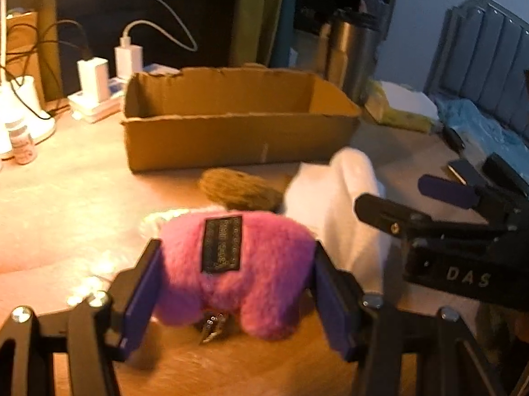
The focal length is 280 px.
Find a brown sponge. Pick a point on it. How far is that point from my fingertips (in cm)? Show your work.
Where the fingertips would meet: pixel (231, 250), depth: about 13.1 cm
Brown sponge: pixel (233, 189), depth: about 22.3 cm
Ahead = object depth - fingertip depth = 22.3 - 13.1 = 9.2 cm
Right of the fingertips: about 0.1 cm
Down from the fingertips: about -2.5 cm
Distance = sqrt(ahead^2 + right^2 + down^2) = sqrt(9.2^2 + 0.1^2 + (-2.5)^2) = 9.5 cm
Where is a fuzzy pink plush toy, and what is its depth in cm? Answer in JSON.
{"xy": [246, 264], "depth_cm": 10.2}
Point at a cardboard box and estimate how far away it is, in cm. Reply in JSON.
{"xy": [195, 117], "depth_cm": 24.7}
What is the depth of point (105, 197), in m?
0.253
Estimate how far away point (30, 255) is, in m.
0.186
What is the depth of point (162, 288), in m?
0.102
